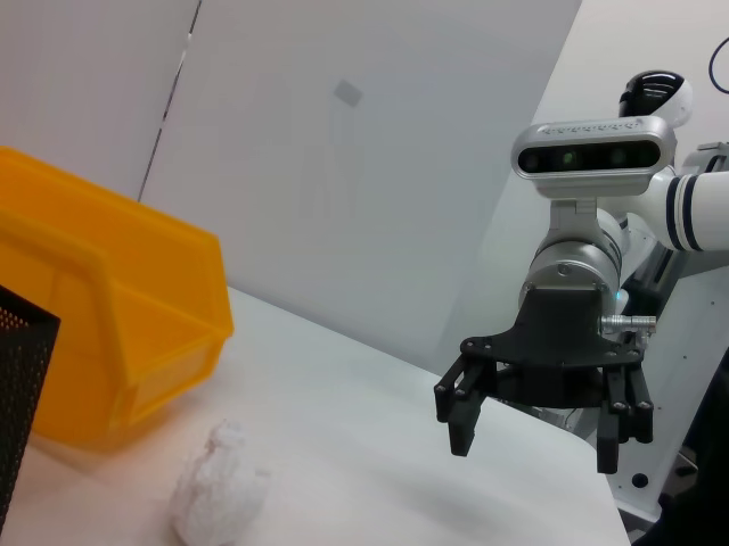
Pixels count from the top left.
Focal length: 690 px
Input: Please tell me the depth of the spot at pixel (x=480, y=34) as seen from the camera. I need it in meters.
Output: The camera is 0.751 meters from the spot at pixel (x=480, y=34).
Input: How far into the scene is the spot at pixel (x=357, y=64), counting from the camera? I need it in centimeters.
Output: Around 77.0 centimeters.
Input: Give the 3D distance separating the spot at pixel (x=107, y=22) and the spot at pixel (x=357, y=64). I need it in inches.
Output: It comes to 10.3 inches.
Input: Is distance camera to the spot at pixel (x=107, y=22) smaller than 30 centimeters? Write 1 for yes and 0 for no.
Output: 0
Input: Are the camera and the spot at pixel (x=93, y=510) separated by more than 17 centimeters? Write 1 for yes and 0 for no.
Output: 1
